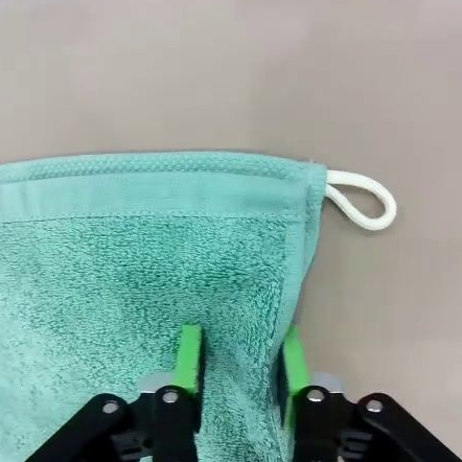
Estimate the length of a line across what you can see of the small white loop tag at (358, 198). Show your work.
Physical span: about 1.8 cm
Edge pixels: (349, 218), (369, 177)
Span in the image = sqrt((369 - 349)^2 + (218 - 177)^2) = 46 px
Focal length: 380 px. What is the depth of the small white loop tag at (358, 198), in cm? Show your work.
Distance from the camera = focal length * physical span / span in the image = 380 * 1.8 / 46 = 14.9 cm
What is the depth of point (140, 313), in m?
0.15
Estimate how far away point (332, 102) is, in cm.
13.9
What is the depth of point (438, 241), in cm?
14.5
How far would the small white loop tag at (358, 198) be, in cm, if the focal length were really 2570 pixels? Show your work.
Distance from the camera = focal length * physical span / span in the image = 2570 * 1.8 / 46 = 100.6 cm
